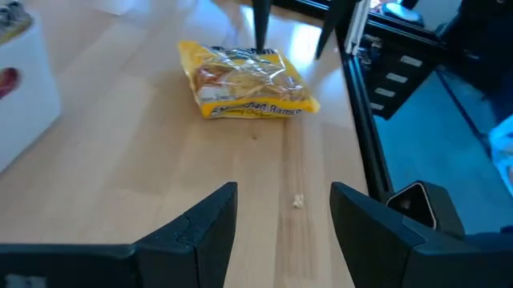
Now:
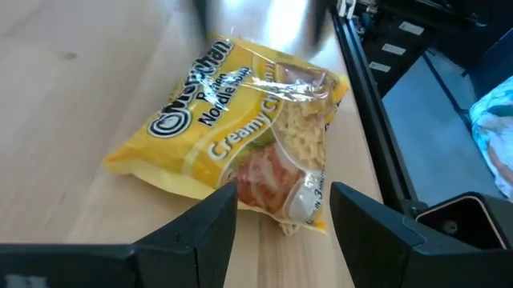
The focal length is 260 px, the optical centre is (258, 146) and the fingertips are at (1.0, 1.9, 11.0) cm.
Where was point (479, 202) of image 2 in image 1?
[422, 186]
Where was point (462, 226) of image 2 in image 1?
[413, 205]
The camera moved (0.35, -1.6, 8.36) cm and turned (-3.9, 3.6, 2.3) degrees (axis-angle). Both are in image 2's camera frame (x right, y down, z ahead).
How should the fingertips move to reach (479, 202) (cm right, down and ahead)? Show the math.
In image 1: (422, 186)
Lens distortion: small
Corrected for the turn = (422, 186) rotated by (3.9, -3.6, -2.3) degrees = (400, 161)
Shift in x = 400 − 479 = -79 px
Pixels from centre = 400 − 258 = 142 px
Depth = (focal length × move right − pixels from centre × move ahead) / shift = (260 × 0.35 − 142 × 8.36) / (-79) = (91 − 1187.12) / (-79) = -1096.12 / (-79) = 13.9 cm
Right of the camera ≈ 12.0 cm
Down from the camera ≈ 3.0 cm
Offset = (right, down, depth) − fingertips = (12.0, 3.0, 13.9) − (1.0, 1.9, 11.0) = (11.0, 1.1, 2.9) cm
Between the fingers? no
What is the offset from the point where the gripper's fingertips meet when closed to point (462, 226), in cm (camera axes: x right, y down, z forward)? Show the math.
In image 1: (413, 205)
Lens distortion: small
Corrected for the turn = (413, 205) rotated by (3.9, -3.6, -2.3) degrees = (392, 179)
Shift in x = 392 − 462 = -70 px
Pixels from centre = 392 − 258 = 134 px
Depth = (focal length × move right − pixels from centre × move ahead) / shift = (260 × 0.35 − 134 × 8.36) / (-70) = (91 − 1120.24) / (-70) = -1029.24 / (-70) = 14.7 cm
Right of the camera ≈ 11.7 cm
Down from the camera ≈ 4.6 cm
Offset = (right, down, depth) − fingertips = (11.7, 4.6, 14.7) − (1.0, 1.9, 11.0) = (10.7, 2.7, 3.7) cm
Between the fingers? no
